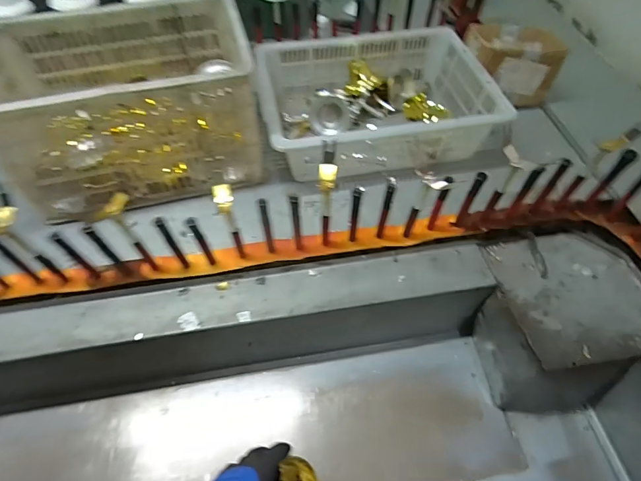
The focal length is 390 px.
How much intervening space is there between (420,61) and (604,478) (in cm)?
101.0

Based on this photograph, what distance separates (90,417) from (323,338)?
475mm

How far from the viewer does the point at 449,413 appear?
761 mm

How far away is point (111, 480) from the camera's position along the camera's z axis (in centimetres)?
70.9

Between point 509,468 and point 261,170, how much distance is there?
29.59 inches

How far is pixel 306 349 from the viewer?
835 mm

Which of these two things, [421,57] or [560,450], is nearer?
[560,450]

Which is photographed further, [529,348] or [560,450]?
[560,450]

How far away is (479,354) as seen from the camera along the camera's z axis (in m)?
0.821

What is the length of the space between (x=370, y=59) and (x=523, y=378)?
820 millimetres

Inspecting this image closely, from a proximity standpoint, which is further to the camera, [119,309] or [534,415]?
[534,415]

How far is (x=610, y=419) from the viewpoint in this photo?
739 mm

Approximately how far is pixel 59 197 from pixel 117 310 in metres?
0.261

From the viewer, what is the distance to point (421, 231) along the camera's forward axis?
0.748 m

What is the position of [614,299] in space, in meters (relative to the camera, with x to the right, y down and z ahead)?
(0.549, 0.110, 0.729)

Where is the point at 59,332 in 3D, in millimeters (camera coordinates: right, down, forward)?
(-443, 155, 664)

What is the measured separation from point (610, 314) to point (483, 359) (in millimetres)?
241

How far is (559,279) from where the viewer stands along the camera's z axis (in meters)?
0.730

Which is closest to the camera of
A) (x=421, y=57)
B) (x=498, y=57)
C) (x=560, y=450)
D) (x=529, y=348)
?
(x=529, y=348)

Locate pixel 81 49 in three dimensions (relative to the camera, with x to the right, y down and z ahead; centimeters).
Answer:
(-50.8, -40.5, 83.2)

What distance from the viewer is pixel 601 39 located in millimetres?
1383

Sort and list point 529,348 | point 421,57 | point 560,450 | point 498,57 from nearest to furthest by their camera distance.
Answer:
1. point 529,348
2. point 560,450
3. point 498,57
4. point 421,57

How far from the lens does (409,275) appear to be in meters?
0.730
